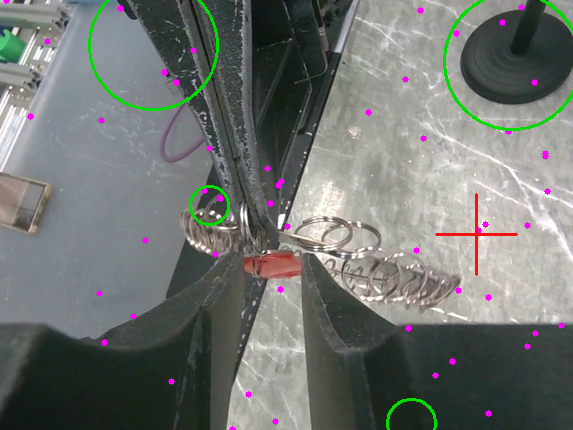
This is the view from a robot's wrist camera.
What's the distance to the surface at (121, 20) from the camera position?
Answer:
Its depth is about 0.635 m.
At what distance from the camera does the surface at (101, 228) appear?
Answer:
It's roughly 0.540 m from the lens.
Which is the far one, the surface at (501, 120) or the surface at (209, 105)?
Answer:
The surface at (501, 120) is the farther one.
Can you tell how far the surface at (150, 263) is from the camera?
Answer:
It's about 0.501 m away.
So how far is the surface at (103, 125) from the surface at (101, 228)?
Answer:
Around 0.163 m.
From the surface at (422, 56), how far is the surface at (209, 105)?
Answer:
~0.413 m
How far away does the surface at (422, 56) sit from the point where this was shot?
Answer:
Looks like 0.464 m.
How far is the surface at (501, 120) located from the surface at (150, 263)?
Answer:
Straight line: 0.448 m.
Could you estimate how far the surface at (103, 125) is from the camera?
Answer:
That's 0.588 m.
